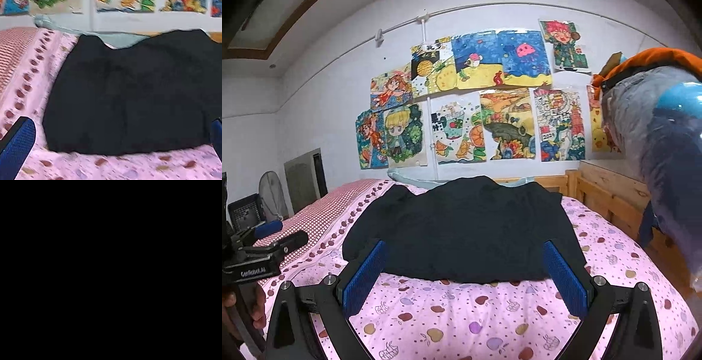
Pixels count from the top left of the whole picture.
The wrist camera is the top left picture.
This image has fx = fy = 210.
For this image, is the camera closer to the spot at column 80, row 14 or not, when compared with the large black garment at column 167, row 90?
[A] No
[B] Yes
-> A
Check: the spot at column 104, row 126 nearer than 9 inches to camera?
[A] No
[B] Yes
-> A
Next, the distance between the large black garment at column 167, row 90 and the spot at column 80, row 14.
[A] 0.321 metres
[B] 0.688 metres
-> B
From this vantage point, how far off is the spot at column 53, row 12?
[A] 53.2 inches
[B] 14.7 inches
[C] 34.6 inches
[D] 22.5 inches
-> C
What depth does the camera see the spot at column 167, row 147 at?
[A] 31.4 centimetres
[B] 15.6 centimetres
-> A
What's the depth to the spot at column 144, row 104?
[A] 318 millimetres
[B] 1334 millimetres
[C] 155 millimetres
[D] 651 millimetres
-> A
